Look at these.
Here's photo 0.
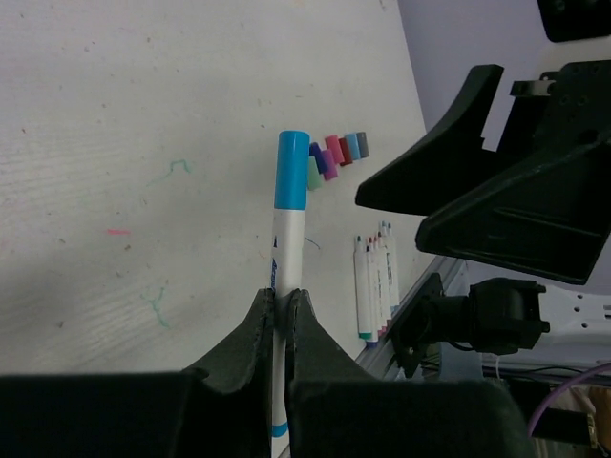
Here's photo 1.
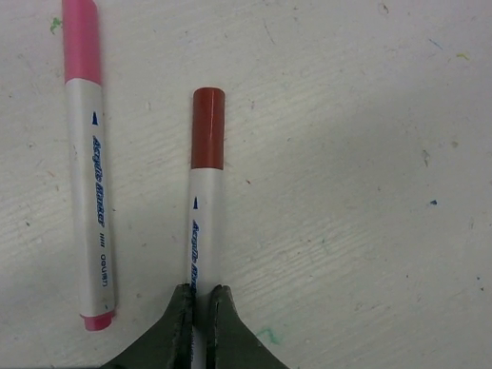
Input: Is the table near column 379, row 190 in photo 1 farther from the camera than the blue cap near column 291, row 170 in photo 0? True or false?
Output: true
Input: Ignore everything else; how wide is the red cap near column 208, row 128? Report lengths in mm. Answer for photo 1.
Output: 12 mm
